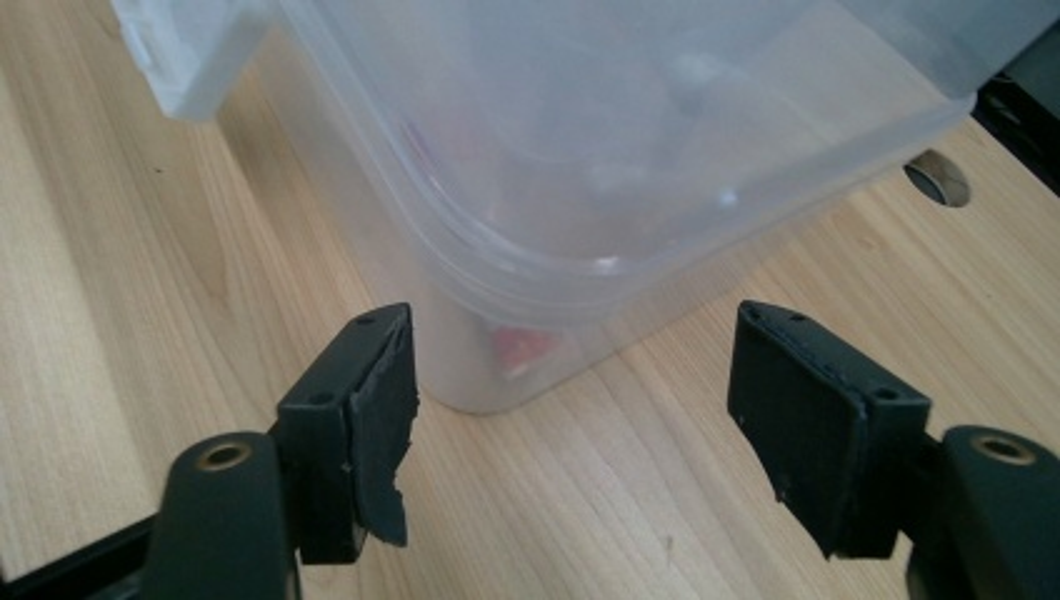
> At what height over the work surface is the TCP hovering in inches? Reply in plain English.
The tips are 3.9in up.
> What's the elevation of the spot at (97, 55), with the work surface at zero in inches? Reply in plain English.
Its height is 0.0in.
